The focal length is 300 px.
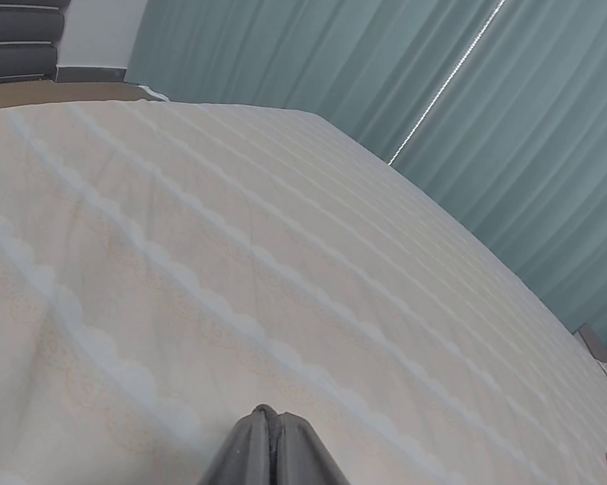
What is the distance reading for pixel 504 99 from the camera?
1055 mm

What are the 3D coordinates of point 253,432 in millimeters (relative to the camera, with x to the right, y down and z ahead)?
(-13, 54, 74)

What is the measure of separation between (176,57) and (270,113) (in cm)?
134.8

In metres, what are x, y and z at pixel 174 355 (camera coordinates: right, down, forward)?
(-0.071, 0.063, 0.148)

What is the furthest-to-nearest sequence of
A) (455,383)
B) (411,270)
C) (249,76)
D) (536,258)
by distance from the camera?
(249,76), (536,258), (411,270), (455,383)

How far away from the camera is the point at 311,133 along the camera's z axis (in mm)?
758

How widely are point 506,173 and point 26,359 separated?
1503 mm

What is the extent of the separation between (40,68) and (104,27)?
1.444 ft

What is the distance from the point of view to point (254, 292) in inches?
8.68

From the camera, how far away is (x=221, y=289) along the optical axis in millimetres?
205

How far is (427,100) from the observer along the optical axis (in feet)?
3.915

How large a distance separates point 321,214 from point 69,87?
6.060ft

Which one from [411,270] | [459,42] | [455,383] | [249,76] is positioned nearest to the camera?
[455,383]

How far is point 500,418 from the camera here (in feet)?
0.874

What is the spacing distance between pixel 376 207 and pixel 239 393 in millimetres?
461

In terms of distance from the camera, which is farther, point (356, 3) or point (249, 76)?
point (249, 76)

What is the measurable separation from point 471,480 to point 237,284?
251 millimetres

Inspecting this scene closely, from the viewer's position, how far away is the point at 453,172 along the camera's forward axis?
1239 mm

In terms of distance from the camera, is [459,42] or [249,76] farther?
[249,76]

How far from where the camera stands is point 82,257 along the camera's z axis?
0.158 metres

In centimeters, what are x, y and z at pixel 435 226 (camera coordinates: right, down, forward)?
(32.4, -4.2, 71.1)

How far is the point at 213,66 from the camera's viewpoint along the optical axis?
59.68 inches

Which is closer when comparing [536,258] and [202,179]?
[202,179]
